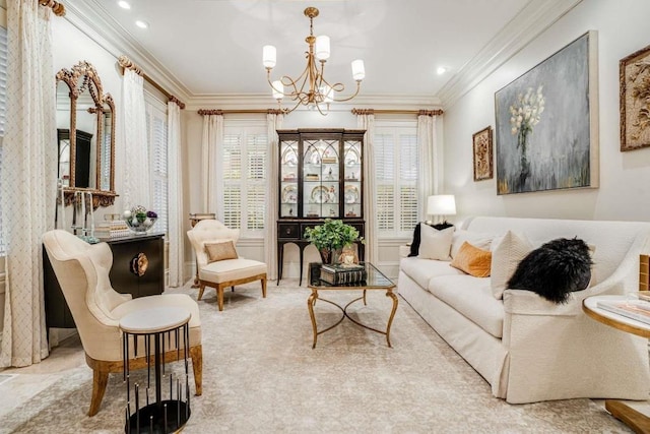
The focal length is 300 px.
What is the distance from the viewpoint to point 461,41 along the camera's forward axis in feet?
11.1

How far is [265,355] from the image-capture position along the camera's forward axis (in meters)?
2.35

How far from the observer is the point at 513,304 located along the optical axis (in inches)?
69.1

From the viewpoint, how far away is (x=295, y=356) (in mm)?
2336

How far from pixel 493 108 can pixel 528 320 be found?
281cm

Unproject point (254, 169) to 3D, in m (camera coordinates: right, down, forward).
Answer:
(-1.18, -0.80, 5.04)

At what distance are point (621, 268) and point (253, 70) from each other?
164 inches

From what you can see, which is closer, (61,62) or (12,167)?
(12,167)

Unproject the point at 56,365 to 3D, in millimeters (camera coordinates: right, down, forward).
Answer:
(-1971, 1088, 2215)

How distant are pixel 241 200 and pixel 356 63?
311 centimetres

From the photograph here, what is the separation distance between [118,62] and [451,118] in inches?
177

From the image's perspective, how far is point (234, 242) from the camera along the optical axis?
13.5ft

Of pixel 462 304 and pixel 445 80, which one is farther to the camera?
pixel 445 80

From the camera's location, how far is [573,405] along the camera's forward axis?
5.74ft

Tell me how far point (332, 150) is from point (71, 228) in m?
3.33

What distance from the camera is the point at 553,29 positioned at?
2.69 metres

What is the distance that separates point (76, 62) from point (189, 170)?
2311 mm

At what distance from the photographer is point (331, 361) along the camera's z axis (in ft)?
7.41

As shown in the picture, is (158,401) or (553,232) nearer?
(158,401)

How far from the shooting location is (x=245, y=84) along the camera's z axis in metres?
4.47

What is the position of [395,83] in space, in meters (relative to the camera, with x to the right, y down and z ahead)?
(1.04, -1.96, 4.45)

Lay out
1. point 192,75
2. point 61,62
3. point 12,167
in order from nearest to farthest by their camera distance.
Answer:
point 12,167
point 61,62
point 192,75

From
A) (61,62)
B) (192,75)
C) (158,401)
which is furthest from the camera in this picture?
(192,75)
